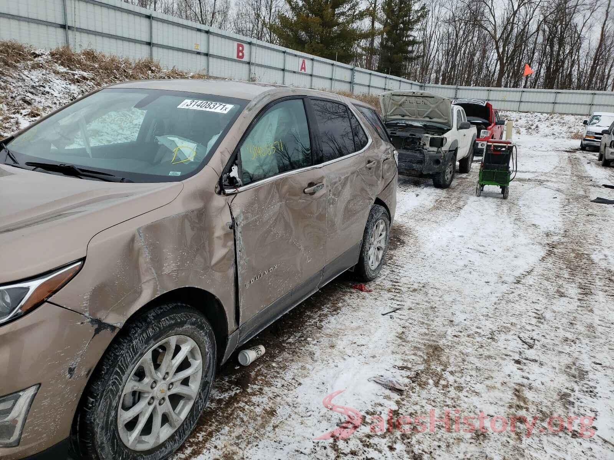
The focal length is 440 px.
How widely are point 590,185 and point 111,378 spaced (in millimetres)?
12570

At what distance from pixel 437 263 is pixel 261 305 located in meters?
3.28

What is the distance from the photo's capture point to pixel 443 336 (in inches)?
147

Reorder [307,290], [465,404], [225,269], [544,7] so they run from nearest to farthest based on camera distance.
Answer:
1. [225,269]
2. [465,404]
3. [307,290]
4. [544,7]

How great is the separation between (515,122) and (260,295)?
38194mm

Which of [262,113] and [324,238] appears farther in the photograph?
[324,238]

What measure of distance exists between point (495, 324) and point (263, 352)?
83.9 inches

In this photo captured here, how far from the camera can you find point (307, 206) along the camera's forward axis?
3.20 metres

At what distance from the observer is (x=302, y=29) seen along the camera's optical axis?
30.5 meters

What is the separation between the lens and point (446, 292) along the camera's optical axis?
4.62 m

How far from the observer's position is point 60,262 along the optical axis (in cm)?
166

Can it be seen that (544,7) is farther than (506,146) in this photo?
Yes

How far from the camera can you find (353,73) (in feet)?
91.0

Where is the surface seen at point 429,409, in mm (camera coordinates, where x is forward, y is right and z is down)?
(2791, 774, 1132)

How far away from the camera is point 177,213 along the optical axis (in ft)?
7.04

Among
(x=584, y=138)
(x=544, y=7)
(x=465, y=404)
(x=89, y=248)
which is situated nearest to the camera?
(x=89, y=248)

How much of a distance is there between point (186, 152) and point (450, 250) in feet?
14.3

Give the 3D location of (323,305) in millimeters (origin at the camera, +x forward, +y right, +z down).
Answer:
(4191, 154, 717)

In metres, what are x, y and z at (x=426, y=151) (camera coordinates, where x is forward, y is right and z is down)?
(9.87, 2.66, -1.74)

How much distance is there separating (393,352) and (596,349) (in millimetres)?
1703

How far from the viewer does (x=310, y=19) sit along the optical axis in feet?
97.1

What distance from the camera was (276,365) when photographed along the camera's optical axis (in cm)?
315

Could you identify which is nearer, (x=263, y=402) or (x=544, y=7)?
(x=263, y=402)
